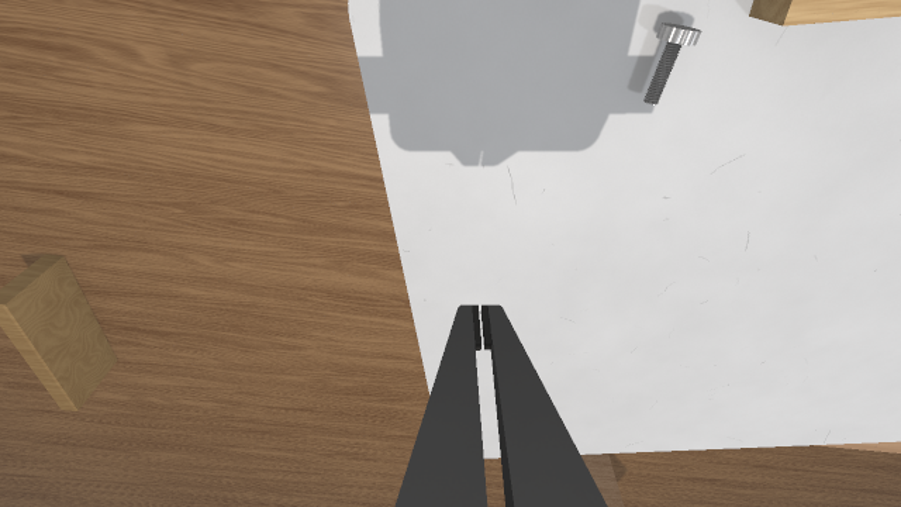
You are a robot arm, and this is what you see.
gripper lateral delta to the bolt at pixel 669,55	2.9 inches to the right
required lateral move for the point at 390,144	left
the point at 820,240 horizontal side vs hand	right
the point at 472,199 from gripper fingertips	3.0 inches
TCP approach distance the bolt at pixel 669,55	2.5 inches
